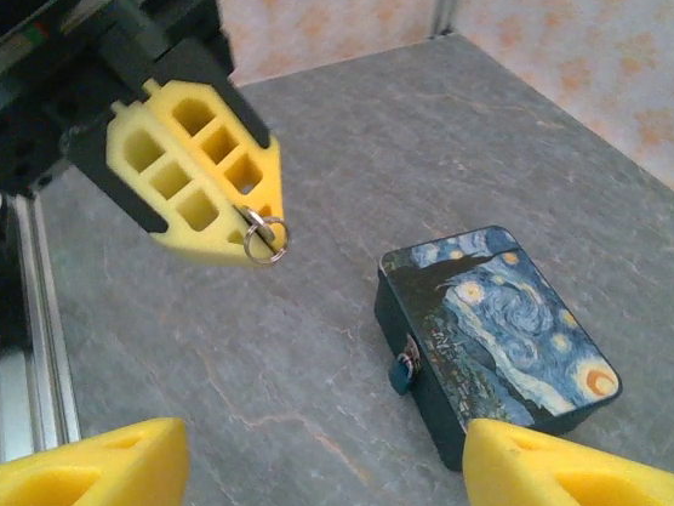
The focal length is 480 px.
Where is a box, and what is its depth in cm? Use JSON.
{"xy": [486, 342], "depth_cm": 35.9}
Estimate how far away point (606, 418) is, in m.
0.400
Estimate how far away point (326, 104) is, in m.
0.682
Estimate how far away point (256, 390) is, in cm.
41.1
